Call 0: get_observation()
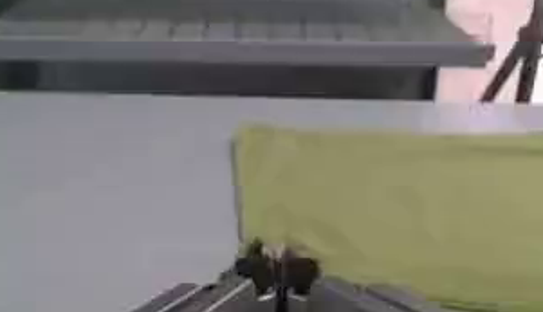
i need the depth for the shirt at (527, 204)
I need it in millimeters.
395 mm

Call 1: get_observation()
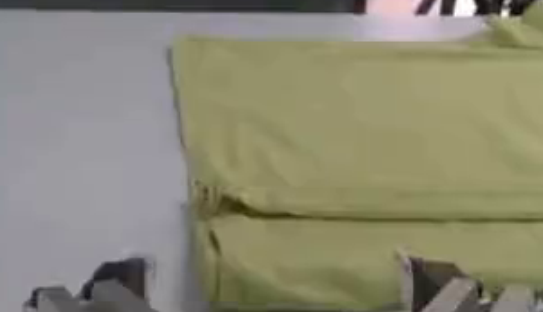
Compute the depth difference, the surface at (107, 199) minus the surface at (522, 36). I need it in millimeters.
-242 mm

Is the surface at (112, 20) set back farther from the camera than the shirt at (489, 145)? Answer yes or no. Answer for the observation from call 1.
yes

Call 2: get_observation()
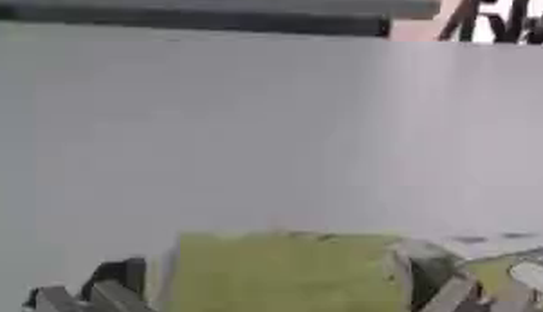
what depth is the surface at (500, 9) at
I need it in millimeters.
1377 mm

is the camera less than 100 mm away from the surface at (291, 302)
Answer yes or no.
no

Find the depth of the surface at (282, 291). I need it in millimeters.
286 mm

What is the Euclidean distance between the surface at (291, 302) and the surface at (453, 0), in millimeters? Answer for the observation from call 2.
1348 mm

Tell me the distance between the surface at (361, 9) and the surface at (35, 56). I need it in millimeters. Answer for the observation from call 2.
683 mm

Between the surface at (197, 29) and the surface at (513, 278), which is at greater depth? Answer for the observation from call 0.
the surface at (197, 29)

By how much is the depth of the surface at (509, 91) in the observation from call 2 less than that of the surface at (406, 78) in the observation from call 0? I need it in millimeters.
773 mm

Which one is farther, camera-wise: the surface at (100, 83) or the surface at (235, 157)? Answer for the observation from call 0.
the surface at (100, 83)

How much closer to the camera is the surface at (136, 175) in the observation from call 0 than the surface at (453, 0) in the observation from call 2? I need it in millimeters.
1065 mm

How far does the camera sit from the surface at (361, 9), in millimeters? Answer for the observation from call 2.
1074 mm

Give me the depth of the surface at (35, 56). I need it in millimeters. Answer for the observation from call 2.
534 mm

